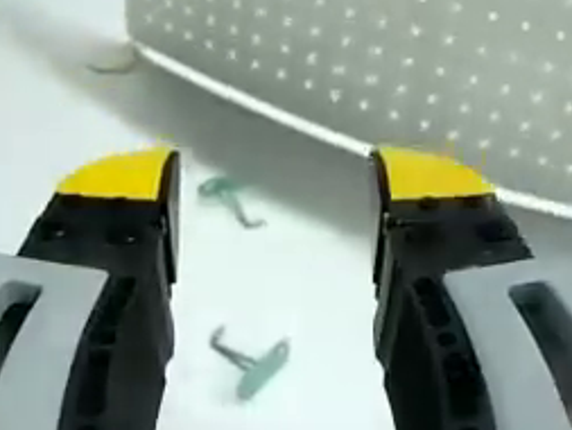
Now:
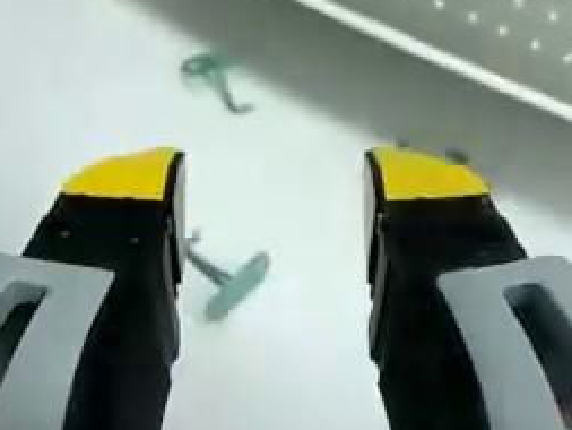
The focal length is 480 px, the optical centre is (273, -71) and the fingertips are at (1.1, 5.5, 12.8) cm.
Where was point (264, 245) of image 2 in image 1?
[284, 335]
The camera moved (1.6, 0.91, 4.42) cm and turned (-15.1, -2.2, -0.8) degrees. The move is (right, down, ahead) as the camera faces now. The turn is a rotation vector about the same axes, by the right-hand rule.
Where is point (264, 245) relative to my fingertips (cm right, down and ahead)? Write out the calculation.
Same point in image 1: (284, 335)
Lens distortion: too large to triangulate
Depth by eye: about 20.8 cm
Right of the camera: about -0.4 cm
Down from the camera: about 16.2 cm
Offset = (right, down, depth) - fingertips = (-0.4, 16.2, 20.8) - (1.1, 5.5, 12.8) = (-1.5, 10.7, 8.0) cm
Between the fingers? no
